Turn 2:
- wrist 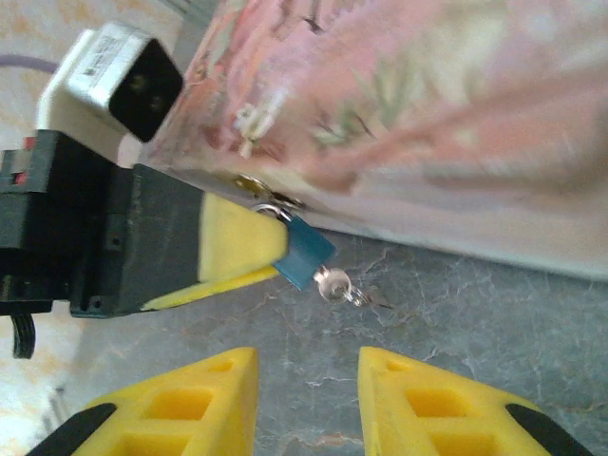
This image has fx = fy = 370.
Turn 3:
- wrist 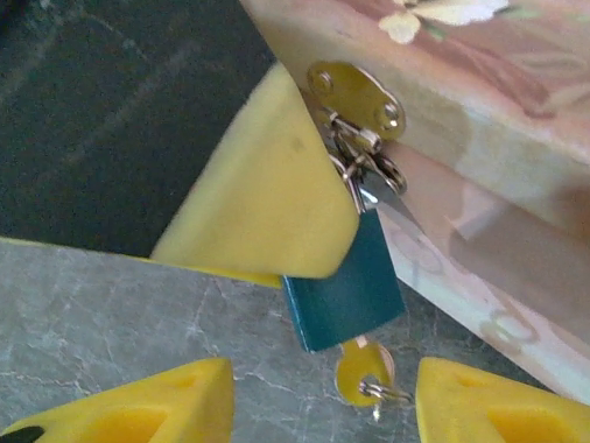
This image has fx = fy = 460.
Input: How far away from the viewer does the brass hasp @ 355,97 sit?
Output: 3.4 inches
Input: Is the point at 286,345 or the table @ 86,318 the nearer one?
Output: the point at 286,345
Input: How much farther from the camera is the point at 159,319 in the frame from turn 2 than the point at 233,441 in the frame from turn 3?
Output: 8.3 inches
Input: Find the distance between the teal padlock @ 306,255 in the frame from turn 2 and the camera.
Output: 6.4 inches
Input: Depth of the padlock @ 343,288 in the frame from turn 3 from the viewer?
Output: 3.7 inches
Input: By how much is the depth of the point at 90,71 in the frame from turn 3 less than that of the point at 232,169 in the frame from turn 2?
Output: 4.1 inches
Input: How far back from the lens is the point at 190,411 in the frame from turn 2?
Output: 2.9 inches
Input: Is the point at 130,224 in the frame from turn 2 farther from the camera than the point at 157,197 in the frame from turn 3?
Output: yep
